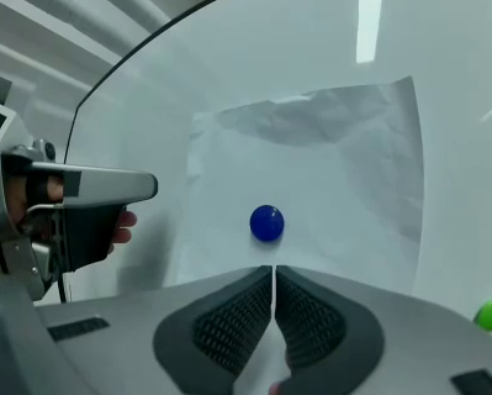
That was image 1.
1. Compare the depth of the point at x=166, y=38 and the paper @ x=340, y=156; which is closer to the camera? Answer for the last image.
The paper @ x=340, y=156.
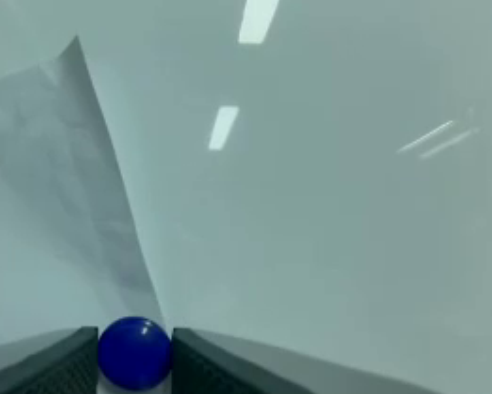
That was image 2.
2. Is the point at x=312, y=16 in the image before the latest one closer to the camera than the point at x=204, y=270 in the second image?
No.
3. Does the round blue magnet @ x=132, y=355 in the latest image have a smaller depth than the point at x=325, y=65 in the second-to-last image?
Yes.
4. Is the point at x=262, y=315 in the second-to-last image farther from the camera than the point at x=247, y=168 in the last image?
No.
